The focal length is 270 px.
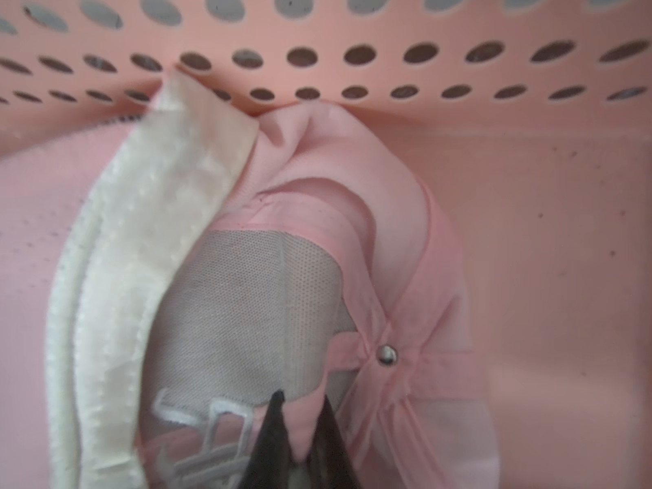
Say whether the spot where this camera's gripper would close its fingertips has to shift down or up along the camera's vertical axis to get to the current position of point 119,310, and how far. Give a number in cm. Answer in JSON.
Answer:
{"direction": "up", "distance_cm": 3.6}

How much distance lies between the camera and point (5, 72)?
0.064m

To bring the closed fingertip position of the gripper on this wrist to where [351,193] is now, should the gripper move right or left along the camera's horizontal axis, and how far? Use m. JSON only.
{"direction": "right", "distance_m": 0.017}

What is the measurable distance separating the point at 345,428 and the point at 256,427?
1.15 inches

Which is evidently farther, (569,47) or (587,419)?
(587,419)

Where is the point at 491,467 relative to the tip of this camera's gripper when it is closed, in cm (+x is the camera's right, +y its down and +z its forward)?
(6.3, 1.7, 0.2)

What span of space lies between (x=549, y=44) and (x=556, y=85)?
16 mm

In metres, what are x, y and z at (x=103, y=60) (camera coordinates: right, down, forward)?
(-0.056, -0.043, 0.064)

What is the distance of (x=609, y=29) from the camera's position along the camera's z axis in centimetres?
6.9

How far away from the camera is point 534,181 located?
0.099m

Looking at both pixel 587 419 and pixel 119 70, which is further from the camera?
pixel 587 419

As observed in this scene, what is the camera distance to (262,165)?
77 millimetres

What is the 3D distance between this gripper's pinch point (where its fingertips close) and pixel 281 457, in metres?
0.032

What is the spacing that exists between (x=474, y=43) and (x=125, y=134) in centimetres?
8.8

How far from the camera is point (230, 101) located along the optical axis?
0.256 feet

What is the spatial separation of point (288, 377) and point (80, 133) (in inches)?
3.22

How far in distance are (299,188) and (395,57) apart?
0.039 m

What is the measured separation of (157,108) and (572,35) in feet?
0.323

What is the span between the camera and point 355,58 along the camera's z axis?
0.071 meters

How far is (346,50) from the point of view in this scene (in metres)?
0.069

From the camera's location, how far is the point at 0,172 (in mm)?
60

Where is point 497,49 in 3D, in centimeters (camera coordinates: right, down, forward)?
(4.1, -4.4, 7.2)

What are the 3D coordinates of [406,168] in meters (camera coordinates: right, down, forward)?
(0.024, -0.022, 0.089)

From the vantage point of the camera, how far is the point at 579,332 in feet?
0.325

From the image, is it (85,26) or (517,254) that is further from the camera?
(517,254)
